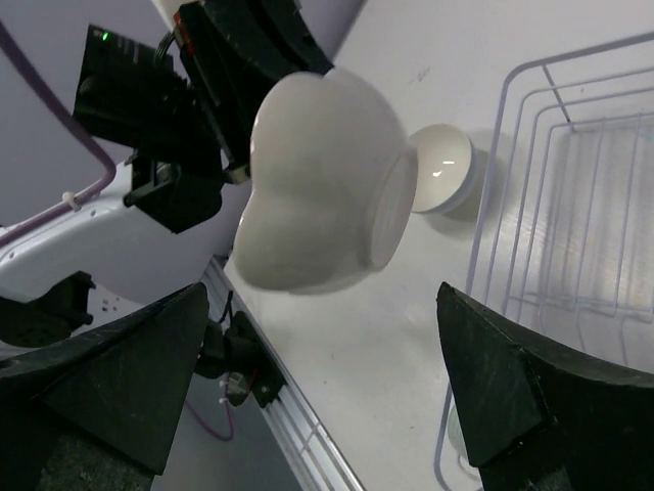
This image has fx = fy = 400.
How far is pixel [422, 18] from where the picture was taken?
66.4 centimeters
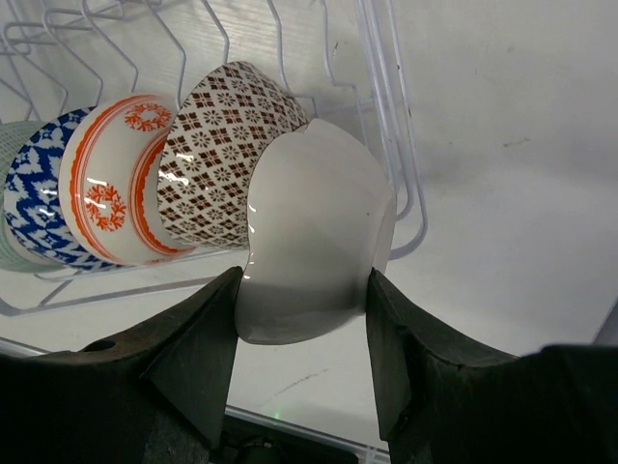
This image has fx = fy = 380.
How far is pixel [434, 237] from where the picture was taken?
31.3 centimeters
